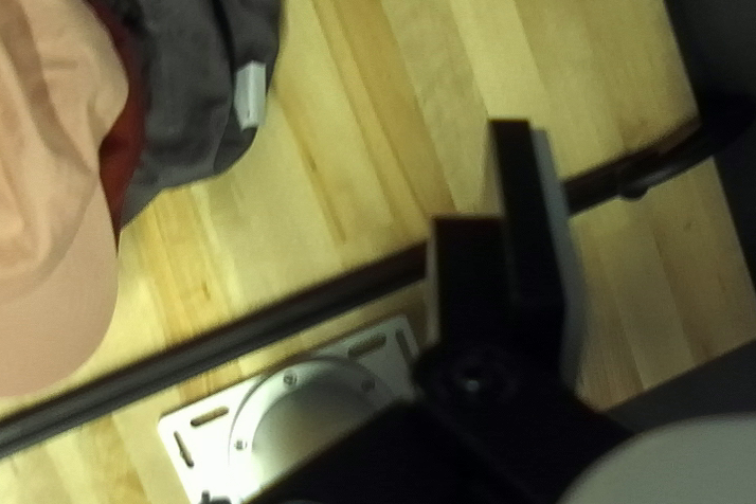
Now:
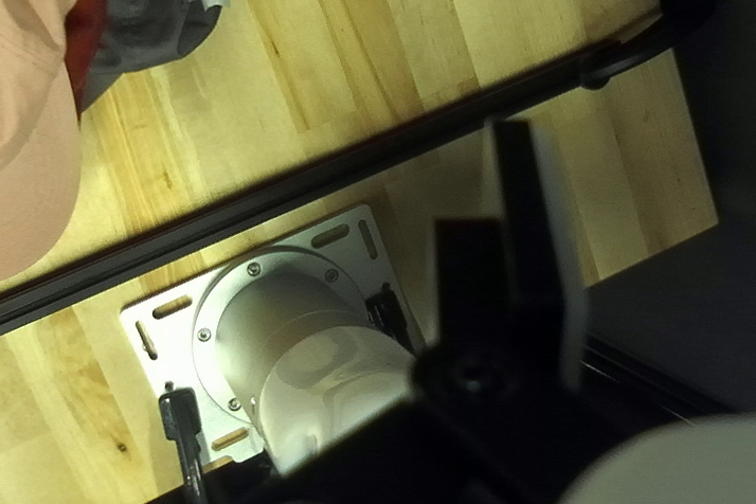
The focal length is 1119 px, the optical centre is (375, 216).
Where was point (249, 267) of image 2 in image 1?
[285, 377]
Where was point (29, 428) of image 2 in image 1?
out of view
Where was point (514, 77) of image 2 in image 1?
hidden
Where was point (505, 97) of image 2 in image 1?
hidden
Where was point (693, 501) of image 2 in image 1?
on the gripper
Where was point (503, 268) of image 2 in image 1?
on the gripper
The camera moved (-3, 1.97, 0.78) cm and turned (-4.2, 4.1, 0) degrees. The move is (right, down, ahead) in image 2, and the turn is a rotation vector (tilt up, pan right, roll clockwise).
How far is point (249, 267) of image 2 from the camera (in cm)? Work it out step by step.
In image 1: (285, 377)
Lens distortion: small
Without the rotation = (285, 377) rotated by (4.2, -4.1, 0) degrees = (205, 295)
Shift in x = 205 - 249 = -44 px
Pixels from centre = 205 - 375 = -170 px
Depth = (focal length × move right - pixels from centre × move ahead) / shift = (1119 × (-3) - (-170) × 0.78) / (-44) = (-3357 - (-132.6)) / (-44) = -3224.4 / (-44) = 73.3 cm
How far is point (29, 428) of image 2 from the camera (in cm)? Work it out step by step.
In image 1: out of view, so can't triangulate
Depth by eye ≈ 72.4 cm
